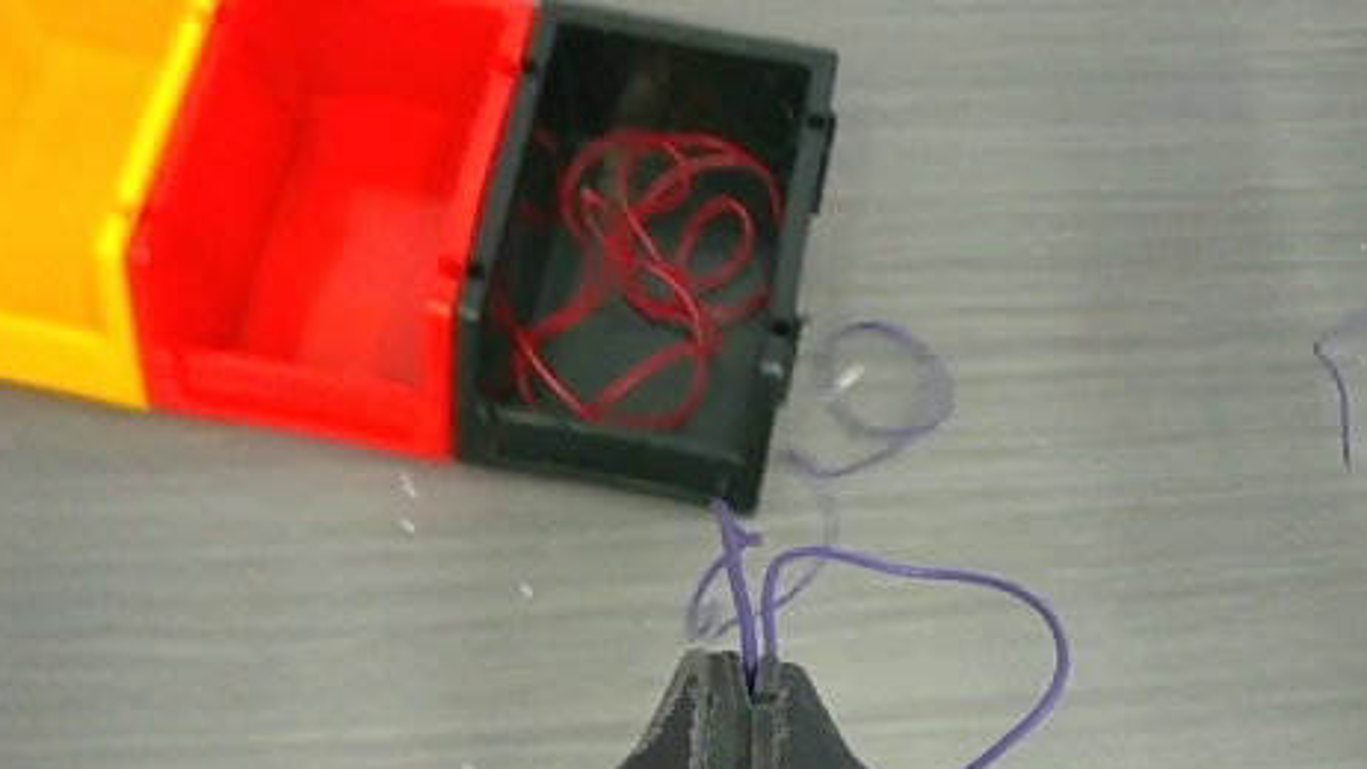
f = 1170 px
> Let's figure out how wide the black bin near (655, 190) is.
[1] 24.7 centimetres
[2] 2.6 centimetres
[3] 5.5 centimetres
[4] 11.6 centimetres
4
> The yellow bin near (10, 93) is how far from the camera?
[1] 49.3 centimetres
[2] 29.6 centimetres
1
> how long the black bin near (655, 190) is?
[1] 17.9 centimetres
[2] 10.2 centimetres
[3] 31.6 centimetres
1
